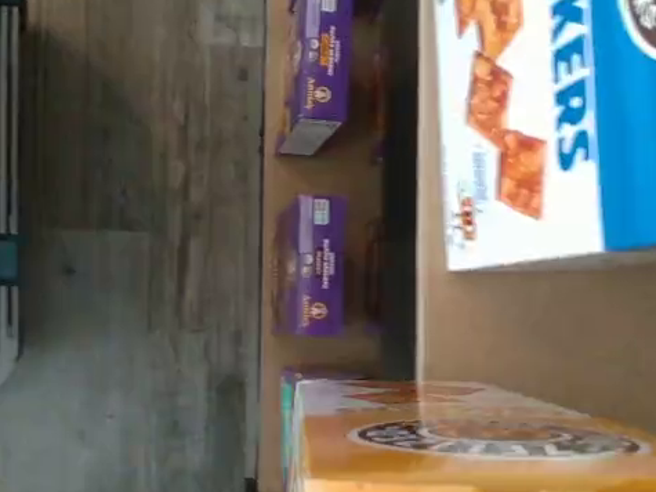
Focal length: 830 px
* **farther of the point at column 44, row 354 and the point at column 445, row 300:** The point at column 44, row 354
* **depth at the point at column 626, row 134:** 22.3 cm
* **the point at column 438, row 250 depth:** 36.7 cm
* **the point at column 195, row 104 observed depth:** 109.1 cm
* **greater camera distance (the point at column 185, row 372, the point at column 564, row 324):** The point at column 185, row 372
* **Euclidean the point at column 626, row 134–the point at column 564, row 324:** 16.6 cm
